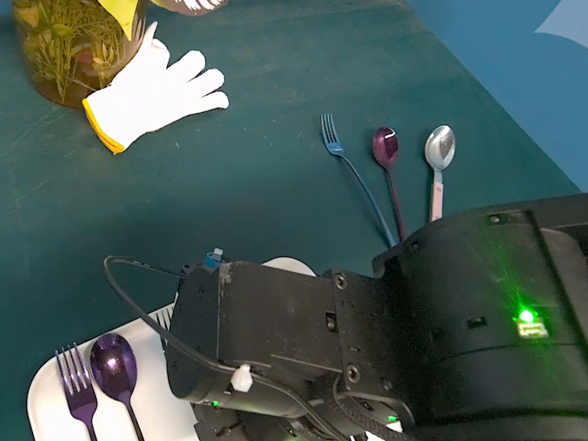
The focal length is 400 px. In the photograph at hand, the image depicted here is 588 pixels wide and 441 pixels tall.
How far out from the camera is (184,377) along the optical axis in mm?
172

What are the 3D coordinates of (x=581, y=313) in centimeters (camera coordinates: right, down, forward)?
(9.4, 3.0, 17.1)

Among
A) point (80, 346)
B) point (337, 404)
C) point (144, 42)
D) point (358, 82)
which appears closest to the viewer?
point (337, 404)

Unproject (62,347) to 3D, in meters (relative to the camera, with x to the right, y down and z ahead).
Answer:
(-0.203, 0.106, 0.315)

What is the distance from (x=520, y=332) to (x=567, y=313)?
1.7cm

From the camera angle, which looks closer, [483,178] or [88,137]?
[88,137]

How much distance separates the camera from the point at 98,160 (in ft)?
1.343

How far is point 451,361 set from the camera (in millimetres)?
177

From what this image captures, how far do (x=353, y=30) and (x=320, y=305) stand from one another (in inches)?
24.52

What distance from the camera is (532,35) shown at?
78.7cm

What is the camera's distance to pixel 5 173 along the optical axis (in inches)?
14.09

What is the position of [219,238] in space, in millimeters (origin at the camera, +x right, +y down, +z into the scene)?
(-85, 19, 431)

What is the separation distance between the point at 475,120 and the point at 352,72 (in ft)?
0.665

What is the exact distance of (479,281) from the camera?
7.18 inches

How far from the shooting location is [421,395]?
0.186m

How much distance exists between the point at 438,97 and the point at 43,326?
640mm

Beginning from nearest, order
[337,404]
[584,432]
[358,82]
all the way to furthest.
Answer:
1. [584,432]
2. [337,404]
3. [358,82]

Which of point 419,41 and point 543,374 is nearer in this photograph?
point 543,374

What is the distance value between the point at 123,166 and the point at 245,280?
1.012ft

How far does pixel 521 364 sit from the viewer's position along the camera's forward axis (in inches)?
6.44

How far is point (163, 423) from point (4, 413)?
13.0 cm

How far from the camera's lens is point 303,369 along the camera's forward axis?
17.4 cm

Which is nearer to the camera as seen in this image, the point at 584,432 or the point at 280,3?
the point at 584,432
